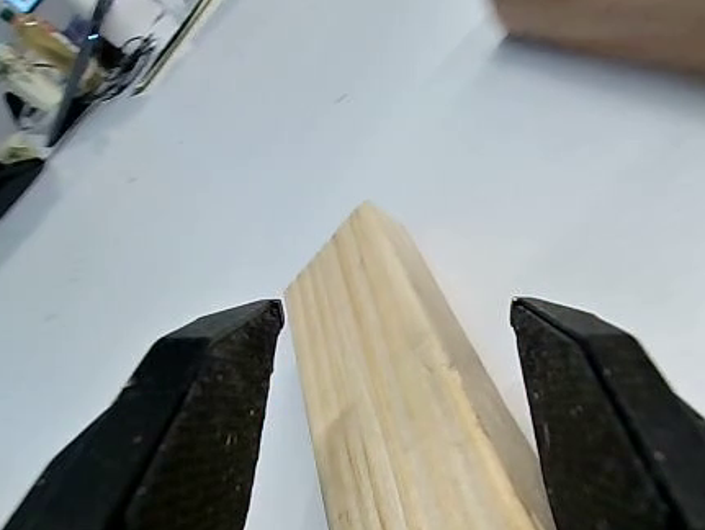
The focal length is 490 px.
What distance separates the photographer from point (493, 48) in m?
0.181

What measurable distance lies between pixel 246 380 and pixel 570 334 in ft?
0.181

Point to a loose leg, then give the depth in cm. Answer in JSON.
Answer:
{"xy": [408, 480], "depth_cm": 9.5}

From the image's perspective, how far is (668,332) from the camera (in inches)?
3.72

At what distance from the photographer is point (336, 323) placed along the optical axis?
0.136 meters

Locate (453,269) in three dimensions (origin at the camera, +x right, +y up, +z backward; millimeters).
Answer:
(30, -1, -142)

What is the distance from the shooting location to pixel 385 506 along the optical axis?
0.312 feet

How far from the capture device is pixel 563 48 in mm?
160

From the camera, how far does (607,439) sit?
0.198 ft

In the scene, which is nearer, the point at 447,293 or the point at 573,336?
the point at 573,336

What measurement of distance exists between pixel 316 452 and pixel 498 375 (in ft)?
0.152

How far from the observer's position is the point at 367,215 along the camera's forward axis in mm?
151

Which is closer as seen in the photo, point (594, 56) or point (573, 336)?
point (573, 336)

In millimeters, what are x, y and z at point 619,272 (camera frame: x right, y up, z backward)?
(60, -2, -108)

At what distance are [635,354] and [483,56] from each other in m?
0.145

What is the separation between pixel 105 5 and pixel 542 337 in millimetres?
863

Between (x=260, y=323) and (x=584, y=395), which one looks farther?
(x=260, y=323)

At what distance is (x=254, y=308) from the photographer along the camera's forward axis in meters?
0.099
